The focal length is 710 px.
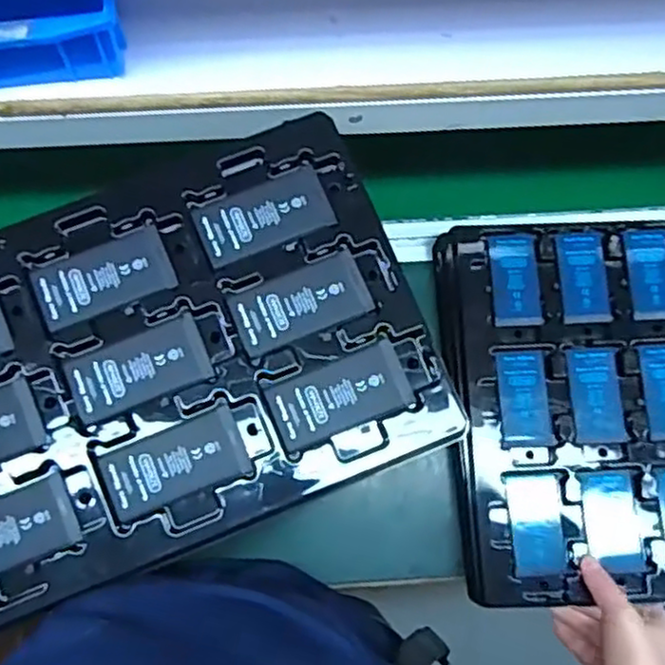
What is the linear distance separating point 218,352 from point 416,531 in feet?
0.97

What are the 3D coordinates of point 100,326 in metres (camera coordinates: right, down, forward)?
(-0.145, -0.002, 0.437)

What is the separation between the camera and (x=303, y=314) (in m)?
0.45

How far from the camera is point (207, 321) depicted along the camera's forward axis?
44.8cm

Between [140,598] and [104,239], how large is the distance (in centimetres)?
22.1

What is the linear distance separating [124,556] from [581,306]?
0.45 meters

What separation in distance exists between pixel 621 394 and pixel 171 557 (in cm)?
41.9

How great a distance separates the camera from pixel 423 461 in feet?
2.11

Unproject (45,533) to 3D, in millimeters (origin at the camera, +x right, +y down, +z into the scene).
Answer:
(-172, 121, 409)

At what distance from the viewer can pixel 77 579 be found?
40.0 cm

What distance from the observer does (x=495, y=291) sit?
65.4cm

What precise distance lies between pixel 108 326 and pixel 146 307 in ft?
0.09

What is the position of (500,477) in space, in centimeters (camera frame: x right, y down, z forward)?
(14.1, 12.7, 61.4)

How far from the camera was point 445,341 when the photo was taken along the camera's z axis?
0.67 m

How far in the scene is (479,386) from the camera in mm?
636

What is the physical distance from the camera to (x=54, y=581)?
40.0 cm

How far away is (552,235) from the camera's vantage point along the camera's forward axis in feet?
2.20
